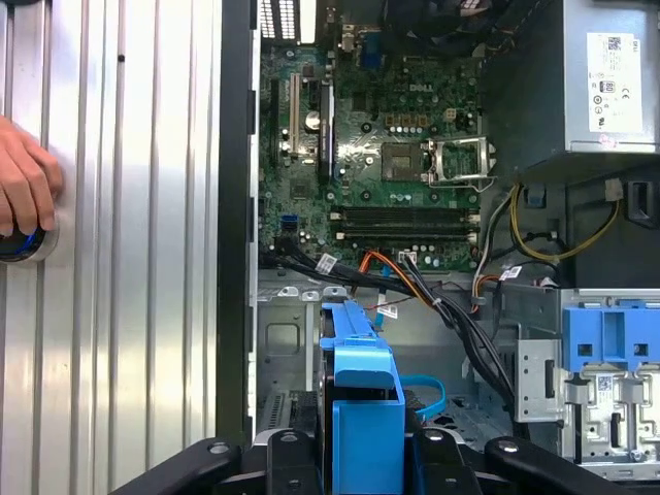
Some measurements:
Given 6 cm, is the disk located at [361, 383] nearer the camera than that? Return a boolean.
False
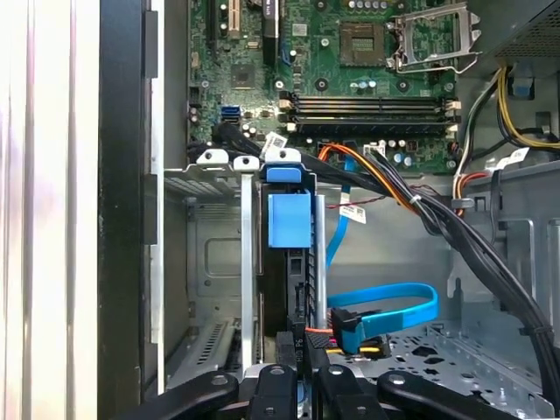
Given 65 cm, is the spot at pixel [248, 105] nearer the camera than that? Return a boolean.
True
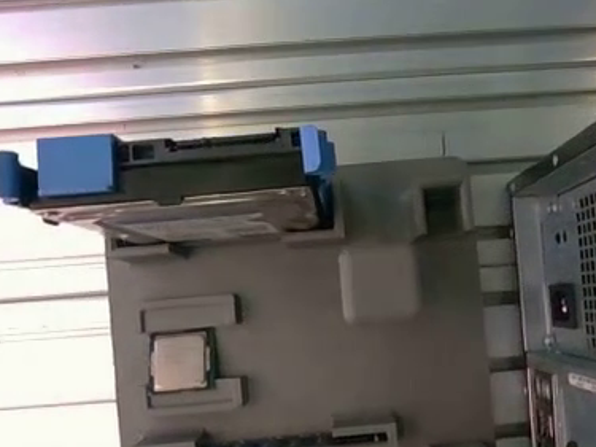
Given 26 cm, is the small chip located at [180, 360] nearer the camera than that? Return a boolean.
False
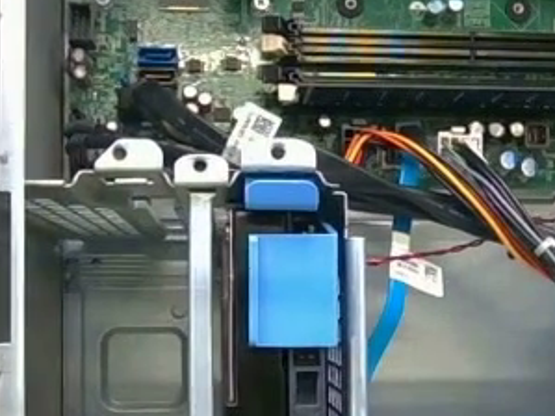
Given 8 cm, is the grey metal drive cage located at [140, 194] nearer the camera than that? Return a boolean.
False
